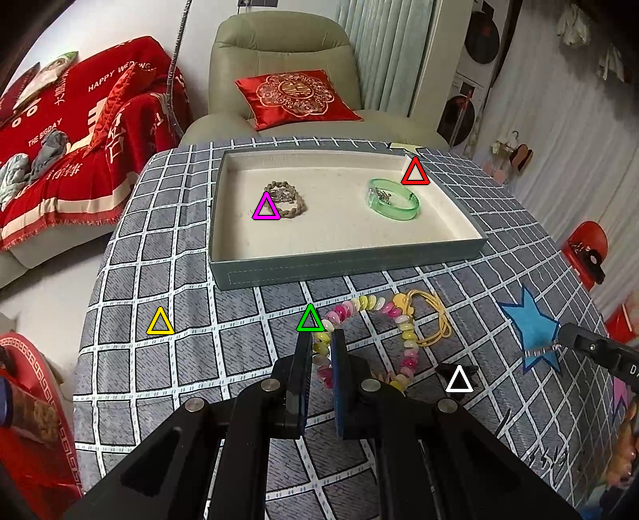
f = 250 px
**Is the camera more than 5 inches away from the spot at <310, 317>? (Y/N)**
Y

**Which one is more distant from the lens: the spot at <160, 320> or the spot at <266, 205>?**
That's the spot at <266, 205>.

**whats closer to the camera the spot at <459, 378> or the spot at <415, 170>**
Pretty sure it's the spot at <459, 378>.

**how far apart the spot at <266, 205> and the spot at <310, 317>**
About 5.5 inches.

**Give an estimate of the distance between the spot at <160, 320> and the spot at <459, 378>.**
It comes to 9.8 inches.

